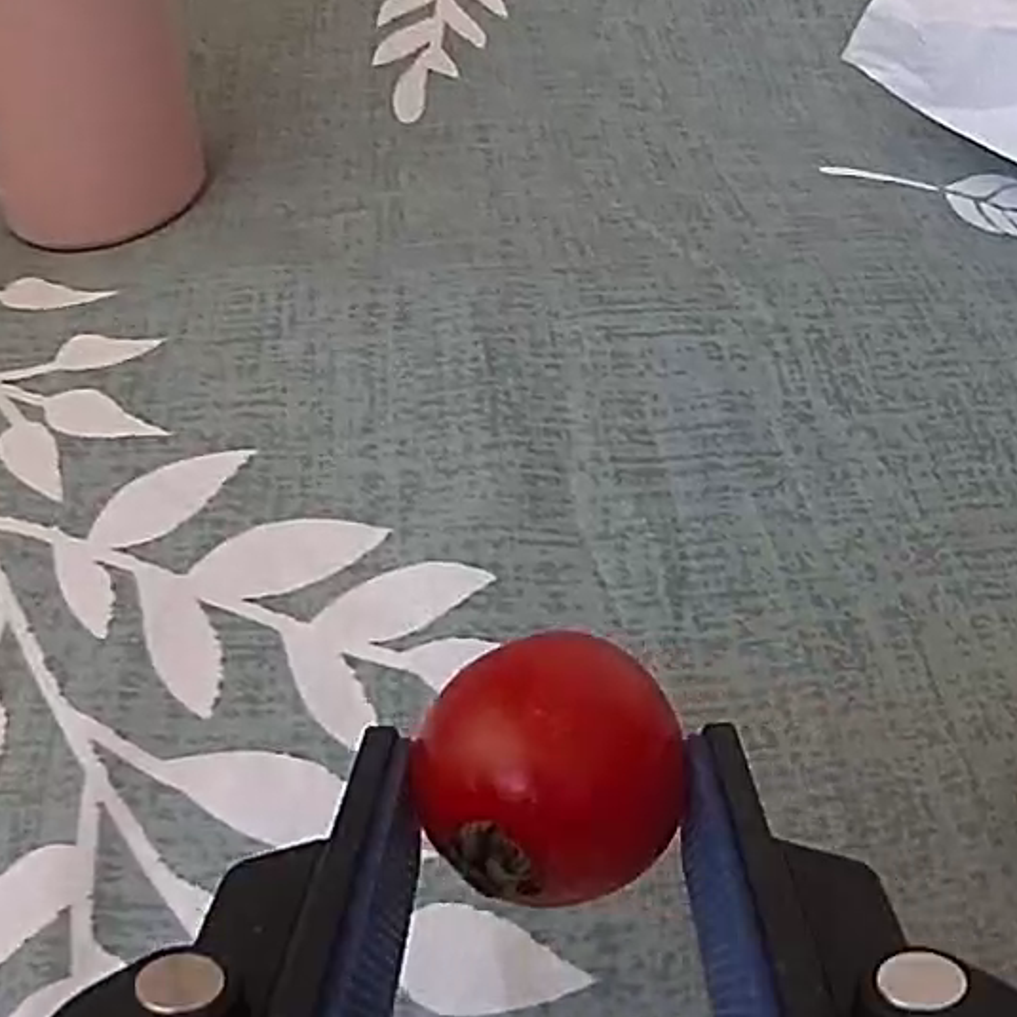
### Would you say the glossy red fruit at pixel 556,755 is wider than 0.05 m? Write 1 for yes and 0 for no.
0

